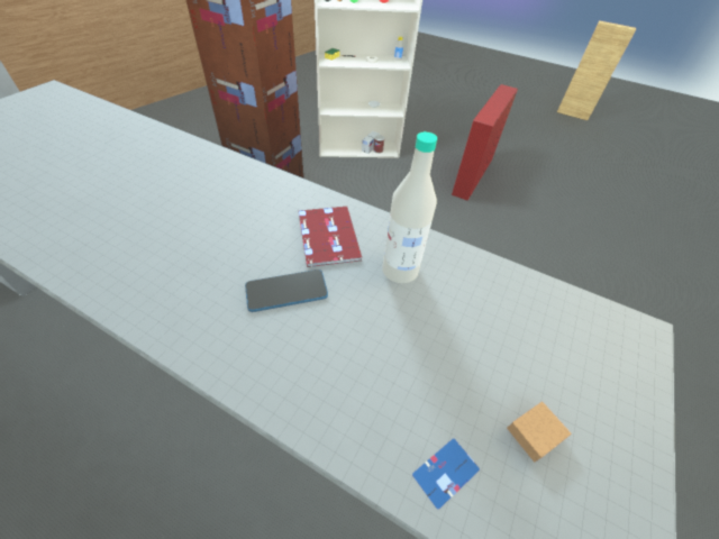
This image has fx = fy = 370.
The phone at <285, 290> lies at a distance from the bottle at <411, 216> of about 282 millimeters.
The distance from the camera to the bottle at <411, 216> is 628 millimeters.
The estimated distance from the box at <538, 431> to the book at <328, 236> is 533 millimeters.
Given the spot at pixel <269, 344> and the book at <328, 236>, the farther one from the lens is the book at <328, 236>.
